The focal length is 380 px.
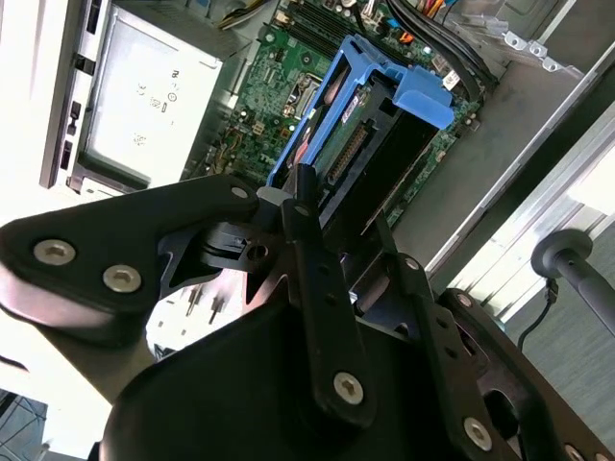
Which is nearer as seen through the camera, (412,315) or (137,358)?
(137,358)

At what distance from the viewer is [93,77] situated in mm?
271

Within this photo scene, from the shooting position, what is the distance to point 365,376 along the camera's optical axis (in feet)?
0.23

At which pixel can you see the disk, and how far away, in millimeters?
[370, 144], 127 millimeters

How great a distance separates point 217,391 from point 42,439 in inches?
104.94

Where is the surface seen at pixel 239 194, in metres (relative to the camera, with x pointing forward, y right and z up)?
(0.108, -0.019, 0.010)

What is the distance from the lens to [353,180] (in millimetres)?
131

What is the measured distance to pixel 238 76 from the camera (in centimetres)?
41.2

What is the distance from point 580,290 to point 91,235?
22.68 inches

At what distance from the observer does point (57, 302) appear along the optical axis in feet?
0.20

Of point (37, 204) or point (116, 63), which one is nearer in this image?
point (116, 63)

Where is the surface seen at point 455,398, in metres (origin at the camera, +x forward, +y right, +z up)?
(0.074, 0.029, -0.033)

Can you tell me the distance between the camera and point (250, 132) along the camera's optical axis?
441 mm

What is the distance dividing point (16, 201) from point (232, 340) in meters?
0.34

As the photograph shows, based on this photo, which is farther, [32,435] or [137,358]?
[32,435]

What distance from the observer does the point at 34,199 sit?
1.050 feet

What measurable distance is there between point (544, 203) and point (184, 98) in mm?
465

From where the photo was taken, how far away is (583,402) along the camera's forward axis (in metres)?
2.05
